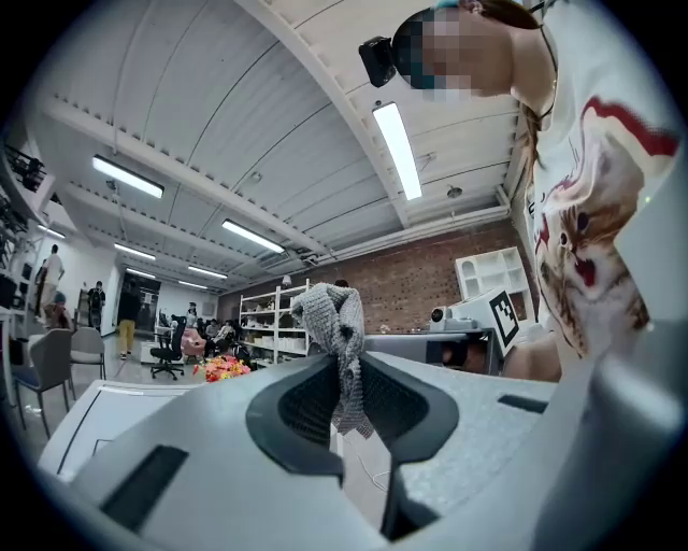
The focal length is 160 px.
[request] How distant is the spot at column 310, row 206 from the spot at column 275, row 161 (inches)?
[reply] 36.7 inches
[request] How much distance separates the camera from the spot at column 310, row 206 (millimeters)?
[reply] 2534 millimeters
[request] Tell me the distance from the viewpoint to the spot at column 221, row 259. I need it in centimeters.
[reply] 420.4 centimeters
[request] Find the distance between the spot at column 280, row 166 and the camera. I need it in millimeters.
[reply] 1763 millimeters
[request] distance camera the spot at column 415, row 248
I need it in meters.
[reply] 2.921 meters
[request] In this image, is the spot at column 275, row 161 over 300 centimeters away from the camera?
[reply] no
